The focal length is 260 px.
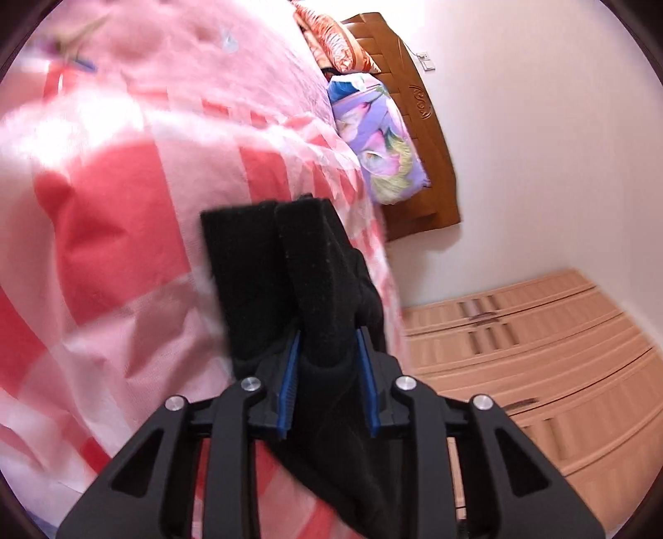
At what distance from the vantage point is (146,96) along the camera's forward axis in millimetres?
156

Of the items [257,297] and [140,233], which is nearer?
[140,233]

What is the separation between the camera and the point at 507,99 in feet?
4.057

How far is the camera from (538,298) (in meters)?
1.417

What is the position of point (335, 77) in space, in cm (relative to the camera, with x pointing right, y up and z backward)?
(2.4, 91.6, -93.8)

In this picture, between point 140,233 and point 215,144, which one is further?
point 215,144

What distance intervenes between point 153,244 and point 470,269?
2091mm

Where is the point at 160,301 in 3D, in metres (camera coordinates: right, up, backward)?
(-0.060, -0.010, -0.075)

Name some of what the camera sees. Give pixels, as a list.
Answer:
- sheet (104, 228)
- black pants (290, 269)

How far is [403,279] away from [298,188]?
1878mm

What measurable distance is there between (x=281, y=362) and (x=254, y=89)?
18.57 inches

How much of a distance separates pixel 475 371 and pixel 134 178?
149.2 centimetres

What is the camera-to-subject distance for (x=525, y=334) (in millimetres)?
1197

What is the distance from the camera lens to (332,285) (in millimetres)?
109

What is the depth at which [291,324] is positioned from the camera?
120mm

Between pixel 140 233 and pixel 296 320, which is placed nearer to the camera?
pixel 140 233

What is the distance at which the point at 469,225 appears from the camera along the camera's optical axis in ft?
5.564

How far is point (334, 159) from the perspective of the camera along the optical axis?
34.4 centimetres
